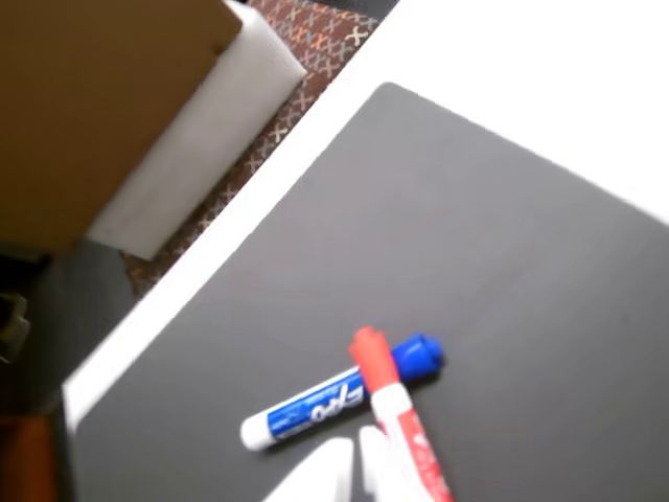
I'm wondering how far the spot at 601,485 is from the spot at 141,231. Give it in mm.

Somewhere around 636 mm.

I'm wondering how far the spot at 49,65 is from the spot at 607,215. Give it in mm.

Somewhere around 526 mm.

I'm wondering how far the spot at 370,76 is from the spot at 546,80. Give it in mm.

Somewhere around 127 mm.

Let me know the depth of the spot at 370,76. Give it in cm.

Its depth is about 28.2 cm.

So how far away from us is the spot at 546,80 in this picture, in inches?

The spot at 546,80 sits about 7.9 in away.

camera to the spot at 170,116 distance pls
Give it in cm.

I'd estimate 51.0 cm.

